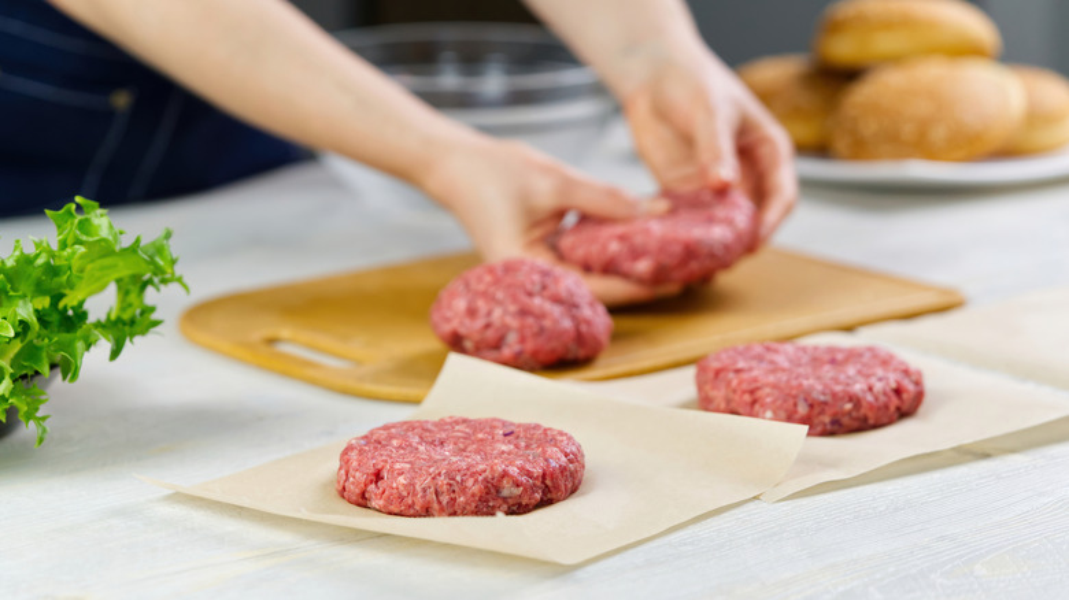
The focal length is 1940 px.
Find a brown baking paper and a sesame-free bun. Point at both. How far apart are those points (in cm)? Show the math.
Brown baking paper: at (583, 525), depth: about 68.7 cm
Sesame-free bun: at (929, 111), depth: about 120.3 cm
Offset across the image: about 30.2 cm
Depth offset = 120.3 - 68.7 = 51.6 cm
Total distance = sqrt(offset across the image^2 + depth offset^2) = sqrt(30.2^2 + 51.6^2) = 59.8 cm
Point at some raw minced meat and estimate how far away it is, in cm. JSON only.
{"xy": [461, 469], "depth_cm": 69.4}
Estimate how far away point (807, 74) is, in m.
1.314
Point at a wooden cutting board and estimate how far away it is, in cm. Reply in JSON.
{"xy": [636, 347], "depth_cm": 88.4}
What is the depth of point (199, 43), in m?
0.929
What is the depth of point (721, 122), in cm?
102.1
